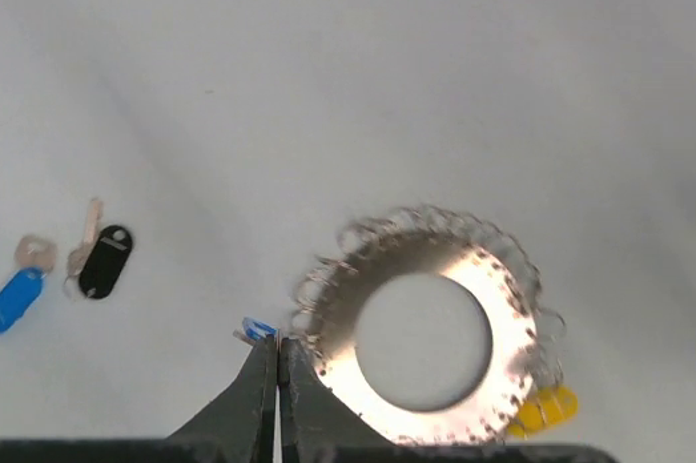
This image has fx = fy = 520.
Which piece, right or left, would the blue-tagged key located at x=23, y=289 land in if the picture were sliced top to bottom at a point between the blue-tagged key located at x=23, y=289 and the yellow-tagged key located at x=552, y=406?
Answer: Left
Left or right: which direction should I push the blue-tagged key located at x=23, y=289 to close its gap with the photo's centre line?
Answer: Right
